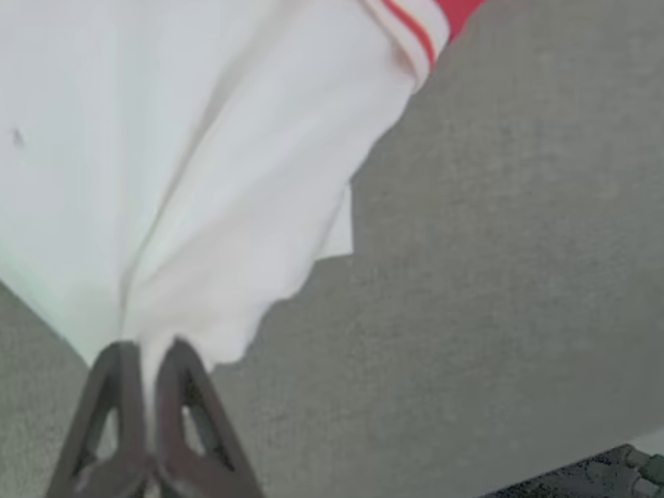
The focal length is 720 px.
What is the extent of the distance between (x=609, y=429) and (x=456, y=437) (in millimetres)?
59

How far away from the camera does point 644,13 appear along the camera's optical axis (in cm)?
25.8

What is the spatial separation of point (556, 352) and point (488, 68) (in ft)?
0.287

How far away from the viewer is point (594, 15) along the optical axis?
249 millimetres

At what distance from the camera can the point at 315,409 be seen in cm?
19.8

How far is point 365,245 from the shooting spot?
0.669 ft

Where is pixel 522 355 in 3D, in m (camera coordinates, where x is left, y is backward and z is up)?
(-0.054, -0.231, -0.031)

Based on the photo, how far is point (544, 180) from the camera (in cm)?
23.3

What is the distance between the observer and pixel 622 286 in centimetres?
24.9

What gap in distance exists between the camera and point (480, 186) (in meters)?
0.222

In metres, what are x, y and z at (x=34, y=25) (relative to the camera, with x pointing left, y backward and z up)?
(0.063, -0.144, 0.048)

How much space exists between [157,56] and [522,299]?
0.437 ft

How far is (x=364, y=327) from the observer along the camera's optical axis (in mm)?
204

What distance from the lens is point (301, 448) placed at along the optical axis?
0.646 ft

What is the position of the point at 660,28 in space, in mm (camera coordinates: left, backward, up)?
(-103, -260, 71)

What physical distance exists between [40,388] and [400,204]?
0.110m
